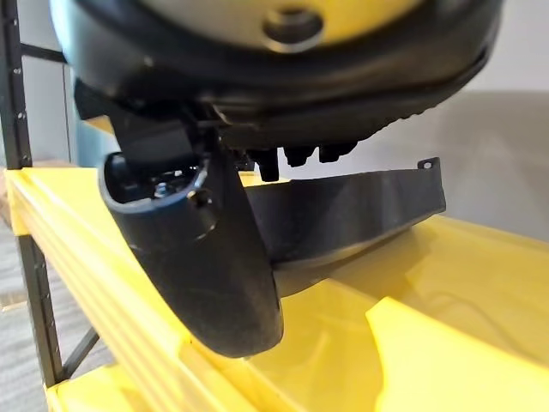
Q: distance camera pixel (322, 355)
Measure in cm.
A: About 12.2 cm
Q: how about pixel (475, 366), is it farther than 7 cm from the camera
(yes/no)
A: Yes
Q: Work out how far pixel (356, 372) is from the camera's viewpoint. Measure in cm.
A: About 11.8 cm
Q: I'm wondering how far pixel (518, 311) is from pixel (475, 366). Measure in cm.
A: About 7.4 cm
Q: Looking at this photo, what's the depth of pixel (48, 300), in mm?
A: About 543 mm
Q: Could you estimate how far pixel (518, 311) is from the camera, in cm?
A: About 16.7 cm
